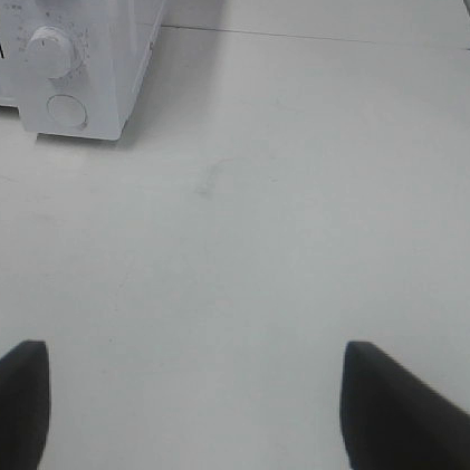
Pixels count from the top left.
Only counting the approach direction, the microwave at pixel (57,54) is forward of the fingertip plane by thirty-seven centimetres.
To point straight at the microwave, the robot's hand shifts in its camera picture up.
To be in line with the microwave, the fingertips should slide ten centimetres to the left.
